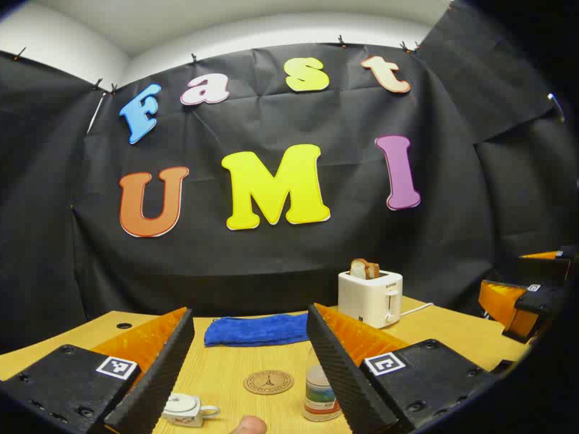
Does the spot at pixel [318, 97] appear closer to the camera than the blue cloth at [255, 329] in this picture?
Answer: no
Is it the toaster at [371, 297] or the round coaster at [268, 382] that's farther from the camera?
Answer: the toaster
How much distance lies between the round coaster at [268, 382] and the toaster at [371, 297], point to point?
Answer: approx. 0.303 m
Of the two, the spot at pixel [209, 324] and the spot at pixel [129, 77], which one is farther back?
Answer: the spot at pixel [129, 77]
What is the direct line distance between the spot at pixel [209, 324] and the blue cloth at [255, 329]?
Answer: approx. 0.196 m
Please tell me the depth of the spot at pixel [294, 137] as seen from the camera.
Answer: approx. 0.787 m
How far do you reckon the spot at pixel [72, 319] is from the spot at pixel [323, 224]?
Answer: approx. 1.110 m
